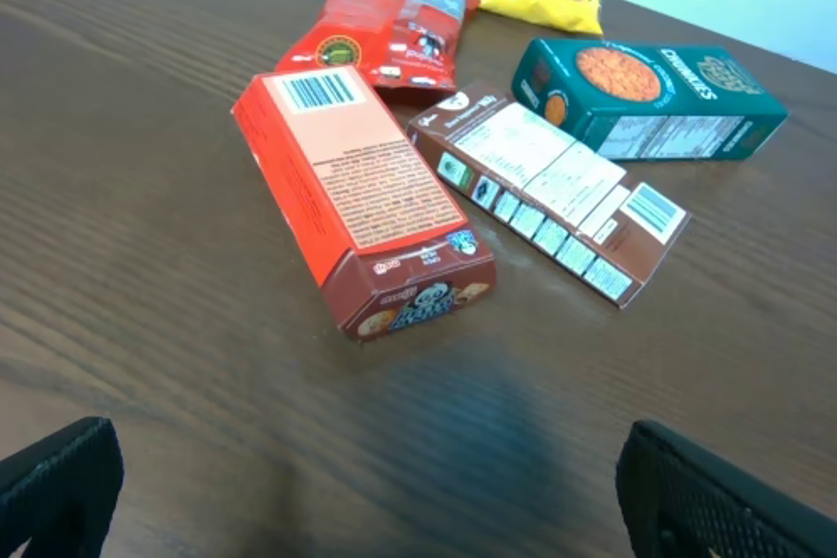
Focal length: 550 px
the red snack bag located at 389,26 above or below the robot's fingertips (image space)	Above
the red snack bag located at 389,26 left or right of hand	Right
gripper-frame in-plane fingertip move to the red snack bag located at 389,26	Right: 2 centimeters; up: 5 centimeters
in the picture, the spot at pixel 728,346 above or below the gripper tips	Above
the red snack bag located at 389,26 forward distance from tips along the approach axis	31 centimeters
